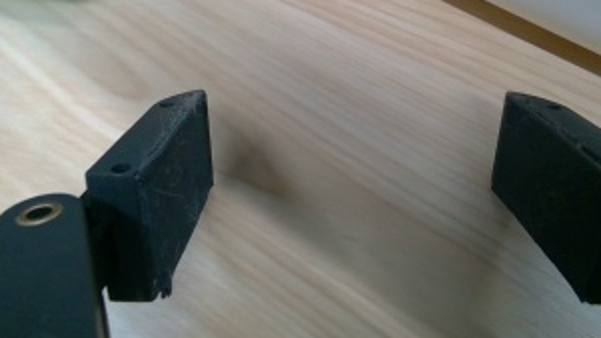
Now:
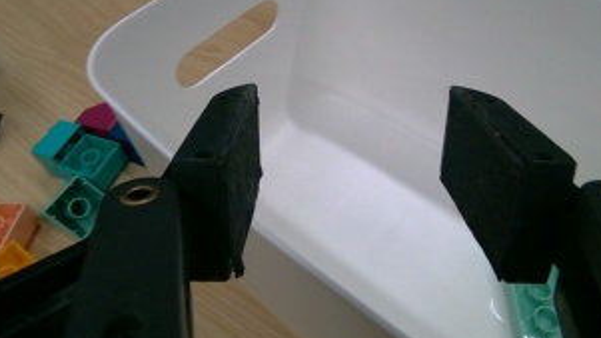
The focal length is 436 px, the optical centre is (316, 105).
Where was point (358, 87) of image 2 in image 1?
out of view
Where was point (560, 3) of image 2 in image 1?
out of view
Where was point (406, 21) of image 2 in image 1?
out of view
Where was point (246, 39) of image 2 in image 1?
out of view
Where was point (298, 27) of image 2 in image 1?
out of view
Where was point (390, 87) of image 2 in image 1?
out of view
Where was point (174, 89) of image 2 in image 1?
out of view
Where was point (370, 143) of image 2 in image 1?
out of view
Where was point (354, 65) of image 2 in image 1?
out of view
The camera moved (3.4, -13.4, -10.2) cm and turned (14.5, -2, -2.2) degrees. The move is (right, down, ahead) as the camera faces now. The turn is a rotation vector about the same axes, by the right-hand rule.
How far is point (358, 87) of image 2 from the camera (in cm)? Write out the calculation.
In image 1: out of view, so can't triangulate
Depth by eye ≈ 33.8 cm
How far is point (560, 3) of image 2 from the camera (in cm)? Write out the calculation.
In image 1: out of view, so can't triangulate
Depth by eye ≈ 21.2 cm
